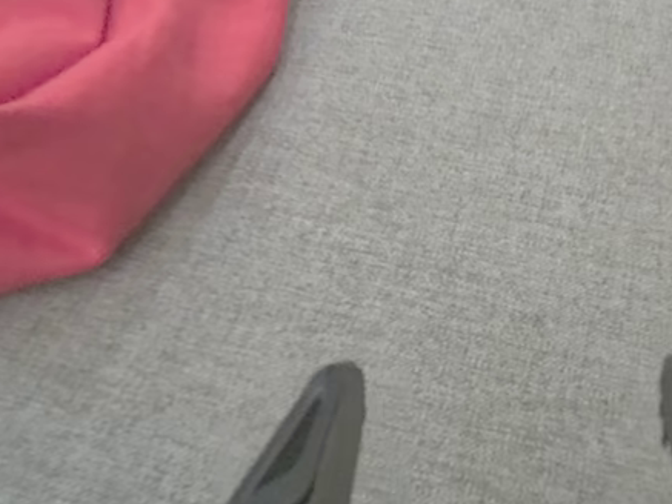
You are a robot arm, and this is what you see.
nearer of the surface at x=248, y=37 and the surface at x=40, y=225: surface at x=40, y=225
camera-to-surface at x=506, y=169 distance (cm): 17.3
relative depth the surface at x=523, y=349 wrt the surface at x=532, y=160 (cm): -3.0
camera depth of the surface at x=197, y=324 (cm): 15.6
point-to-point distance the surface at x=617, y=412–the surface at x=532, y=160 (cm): 6.6
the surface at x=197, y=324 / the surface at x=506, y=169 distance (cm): 7.6
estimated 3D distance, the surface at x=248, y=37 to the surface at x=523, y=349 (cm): 10.1
